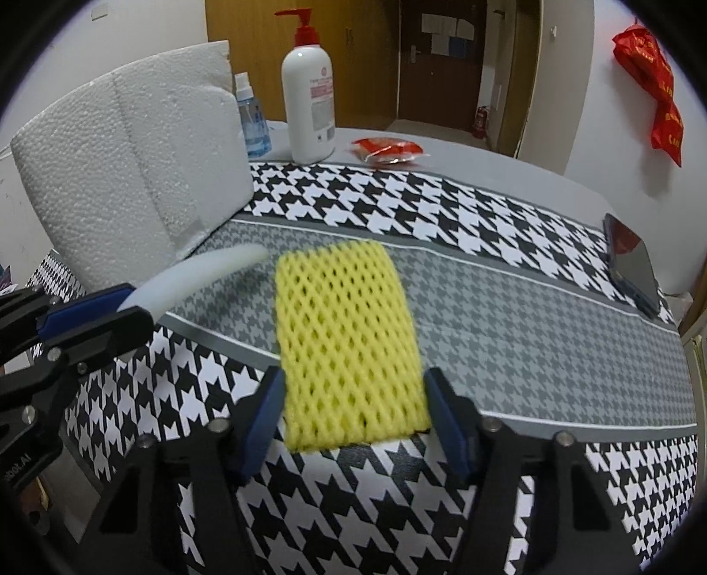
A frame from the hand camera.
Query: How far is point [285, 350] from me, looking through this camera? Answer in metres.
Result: about 0.126 metres
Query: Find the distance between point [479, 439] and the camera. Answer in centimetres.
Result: about 7.0 centimetres
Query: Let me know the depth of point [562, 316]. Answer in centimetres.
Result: about 14.6 centimetres
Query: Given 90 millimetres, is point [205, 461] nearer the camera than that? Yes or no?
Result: yes
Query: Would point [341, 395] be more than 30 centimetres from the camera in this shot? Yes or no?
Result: no
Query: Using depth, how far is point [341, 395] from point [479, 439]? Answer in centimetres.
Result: about 6.2 centimetres
